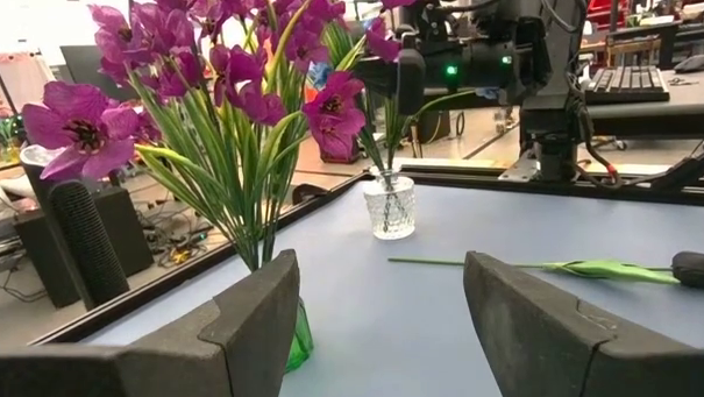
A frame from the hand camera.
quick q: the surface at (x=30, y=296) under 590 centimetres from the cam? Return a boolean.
true
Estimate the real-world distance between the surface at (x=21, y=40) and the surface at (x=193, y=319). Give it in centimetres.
469.1 centimetres
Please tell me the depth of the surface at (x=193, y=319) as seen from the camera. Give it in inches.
2.6 inches
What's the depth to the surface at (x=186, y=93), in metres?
0.200 metres
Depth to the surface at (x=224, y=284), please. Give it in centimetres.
49.5 centimetres
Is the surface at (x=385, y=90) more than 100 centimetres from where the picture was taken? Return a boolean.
false
